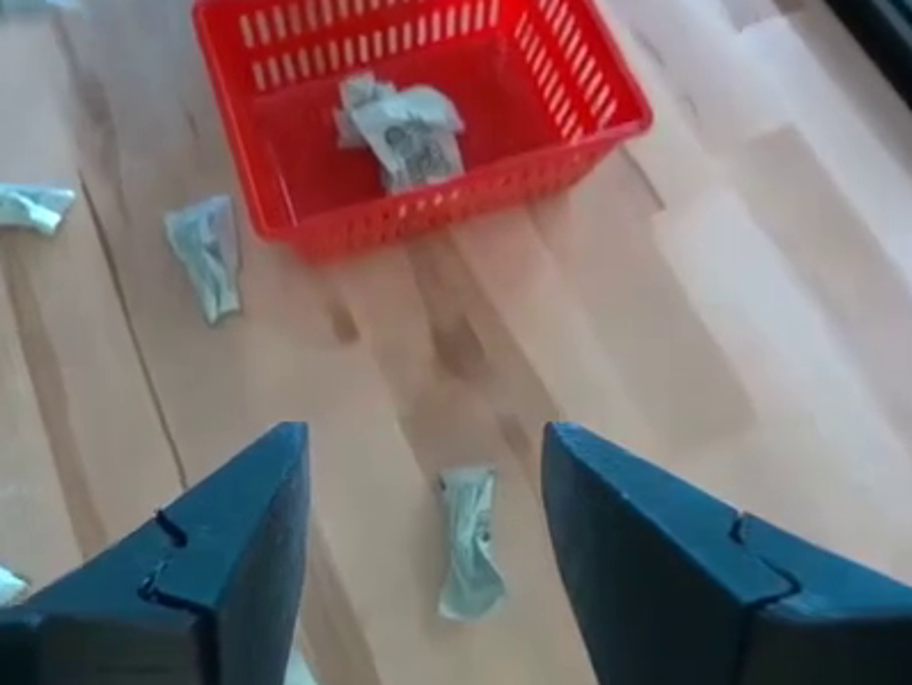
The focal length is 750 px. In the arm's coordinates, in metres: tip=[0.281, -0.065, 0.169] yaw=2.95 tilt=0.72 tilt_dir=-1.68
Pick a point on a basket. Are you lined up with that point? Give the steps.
Basket: at (422, 65)
Spot straight below the gripper: (432, 554)
Error right in the picture ≈ 0.000 m
Error up in the picture ≈ 0.218 m
Picture right, in the arm's axes = (cos(yaw), sin(yaw)) = (cos(2.95), sin(2.95)) = (-0.982, 0.190)
Picture up, in the arm's axes = (-sin(yaw), cos(yaw)) = (-0.190, -0.982)
Move = error right × picture right + error up × picture up = 0.000 × (-0.982, 0.190) + 0.218 × (-0.190, -0.982) = (-0.041, -0.214) m
Goal = tip + move = (0.281, -0.065) + (-0.041, -0.214) = (0.240, -0.279) m
Length of the move = √((-0.041)² + (-0.214)²) = 0.218 m
Lined up (within 0.02 m)? 0.218 ≥ 0.02, so no
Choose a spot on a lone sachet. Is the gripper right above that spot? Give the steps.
Lone sachet: at (470, 544)
Spot straight below the gripper: (432, 554)
Error right in the picture ≈ 0.015 m
Error up in the picture ≈ 0.004 m
Picture right, in the arm's axes = (cos(yaw), sin(yaw)) = (cos(2.95), sin(2.95)) = (-0.982, 0.190)
Picture up, in the arm's axes = (-sin(yaw), cos(yaw)) = (-0.190, -0.982)
Move = error right × picture right + error up × picture up = 0.015 × (-0.982, 0.190) + 0.004 × (-0.190, -0.982) = (-0.015, -0.001) m
Goal = tip + move = (0.281, -0.065) + (-0.015, -0.001) = (0.266, -0.066) m
Length of the move = √((-0.015)² + (-0.001)²) = 0.015 m
Lined up (within 0.02 m)? 0.015 < 0.02, so yes
